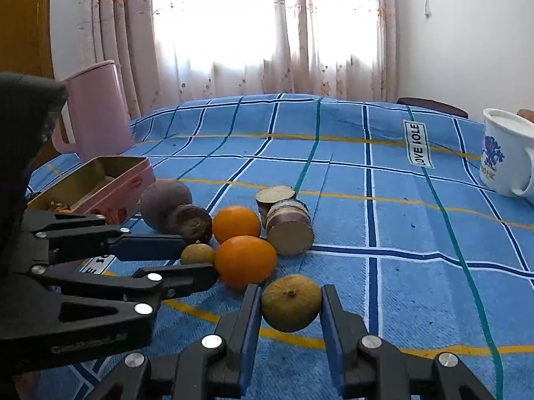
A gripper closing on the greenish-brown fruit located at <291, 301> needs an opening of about 1.0 inches.
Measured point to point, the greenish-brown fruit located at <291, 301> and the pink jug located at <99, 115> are 21.6 inches apart.
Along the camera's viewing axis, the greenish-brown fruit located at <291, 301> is 4.0 inches out.
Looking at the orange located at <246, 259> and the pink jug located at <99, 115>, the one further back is the pink jug.
